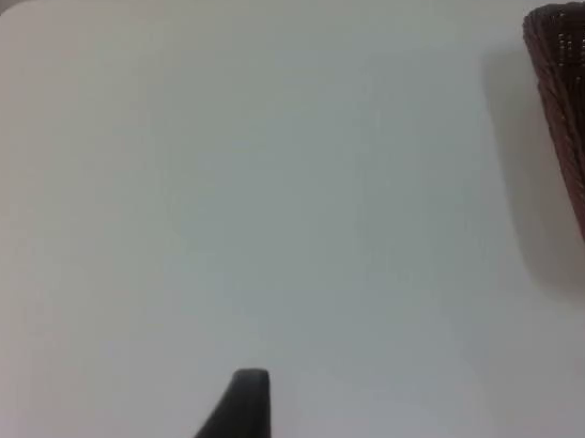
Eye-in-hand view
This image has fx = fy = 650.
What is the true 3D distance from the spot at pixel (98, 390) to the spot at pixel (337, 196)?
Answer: 9.4 in.
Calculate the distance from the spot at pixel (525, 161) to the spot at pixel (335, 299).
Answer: 8.5 in.
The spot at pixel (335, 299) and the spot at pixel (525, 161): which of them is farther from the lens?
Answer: The spot at pixel (525, 161).
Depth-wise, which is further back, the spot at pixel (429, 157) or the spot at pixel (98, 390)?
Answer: The spot at pixel (429, 157).
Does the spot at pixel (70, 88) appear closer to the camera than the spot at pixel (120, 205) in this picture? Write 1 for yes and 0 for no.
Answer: 0
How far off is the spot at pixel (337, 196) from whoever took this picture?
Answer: 21.3 in.
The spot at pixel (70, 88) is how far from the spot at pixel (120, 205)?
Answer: 6.8 in.
